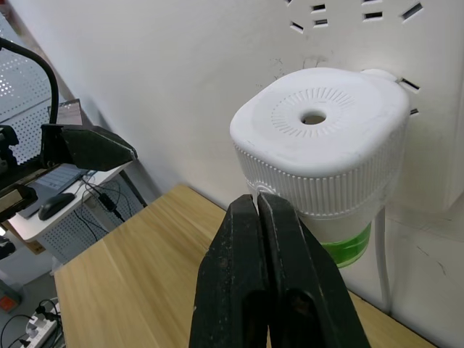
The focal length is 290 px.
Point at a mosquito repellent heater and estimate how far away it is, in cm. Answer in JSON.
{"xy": [317, 138], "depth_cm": 8.7}
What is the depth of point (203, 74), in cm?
27.9
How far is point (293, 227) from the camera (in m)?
0.074
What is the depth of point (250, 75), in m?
0.226
